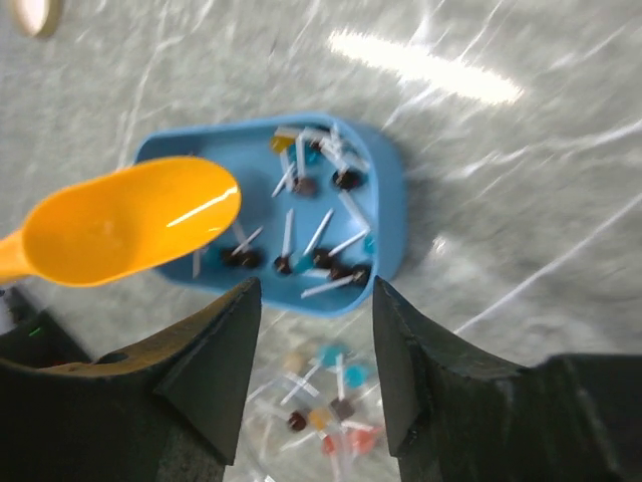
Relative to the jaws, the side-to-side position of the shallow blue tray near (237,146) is 5.7 cm left.
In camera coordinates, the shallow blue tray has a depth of 26.3 cm.
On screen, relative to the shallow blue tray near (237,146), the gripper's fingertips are lower.
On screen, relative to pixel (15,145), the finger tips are lower.
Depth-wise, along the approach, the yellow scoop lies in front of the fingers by 7.3 cm.
